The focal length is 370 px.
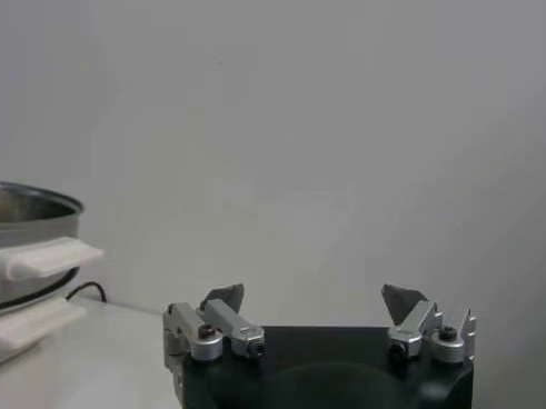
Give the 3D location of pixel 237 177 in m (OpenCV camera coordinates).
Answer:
(-0.061, -0.048, 0.644)

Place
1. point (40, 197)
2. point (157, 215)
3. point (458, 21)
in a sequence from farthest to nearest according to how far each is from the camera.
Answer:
1. point (157, 215)
2. point (458, 21)
3. point (40, 197)

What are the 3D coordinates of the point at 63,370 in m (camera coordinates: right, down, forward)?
(-0.272, 0.216, 0.489)

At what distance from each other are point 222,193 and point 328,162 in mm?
193

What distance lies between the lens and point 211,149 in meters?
0.649

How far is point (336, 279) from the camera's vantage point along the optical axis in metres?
0.627

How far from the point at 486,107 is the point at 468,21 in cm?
13.6

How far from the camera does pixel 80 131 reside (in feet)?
2.281

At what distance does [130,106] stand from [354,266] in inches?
19.27

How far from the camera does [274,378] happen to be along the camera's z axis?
13.3cm

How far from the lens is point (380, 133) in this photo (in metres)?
0.590

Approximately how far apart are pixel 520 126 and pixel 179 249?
61.1cm

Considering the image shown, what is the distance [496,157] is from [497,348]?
32.3cm

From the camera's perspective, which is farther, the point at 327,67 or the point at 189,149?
the point at 189,149

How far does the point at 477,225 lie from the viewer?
1.888ft

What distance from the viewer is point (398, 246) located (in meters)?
0.602

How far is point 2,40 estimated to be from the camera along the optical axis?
0.716 meters

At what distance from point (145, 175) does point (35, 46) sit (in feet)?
1.049

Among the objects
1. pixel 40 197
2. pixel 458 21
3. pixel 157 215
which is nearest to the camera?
pixel 40 197

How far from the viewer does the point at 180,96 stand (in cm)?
65.3

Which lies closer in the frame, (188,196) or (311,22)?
(311,22)

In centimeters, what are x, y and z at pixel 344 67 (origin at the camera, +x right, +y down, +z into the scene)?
(11.8, -22.6, 59.3)

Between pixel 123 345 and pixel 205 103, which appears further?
pixel 205 103
